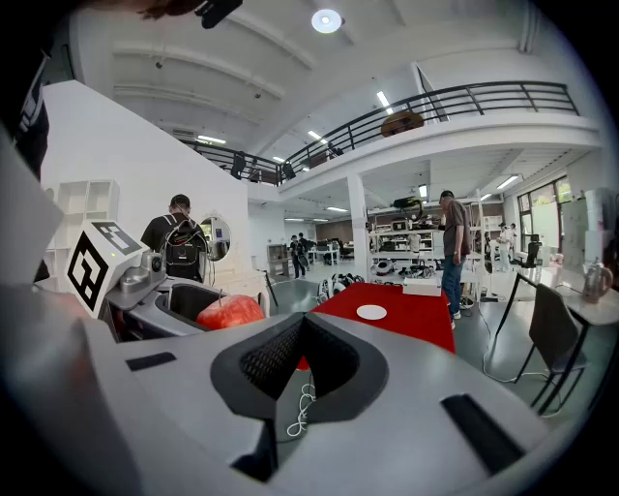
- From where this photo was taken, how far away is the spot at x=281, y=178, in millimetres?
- Depth: 4519 millimetres.
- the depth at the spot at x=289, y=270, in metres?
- Estimated at 5.866 metres.
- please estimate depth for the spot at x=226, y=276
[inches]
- I'd say 63.7 inches.
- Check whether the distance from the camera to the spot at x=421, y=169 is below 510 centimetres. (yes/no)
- Yes
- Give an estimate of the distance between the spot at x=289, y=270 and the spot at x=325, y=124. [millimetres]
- It comes to 6153 millimetres.
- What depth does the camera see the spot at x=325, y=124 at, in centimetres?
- Depth: 492.5 centimetres.
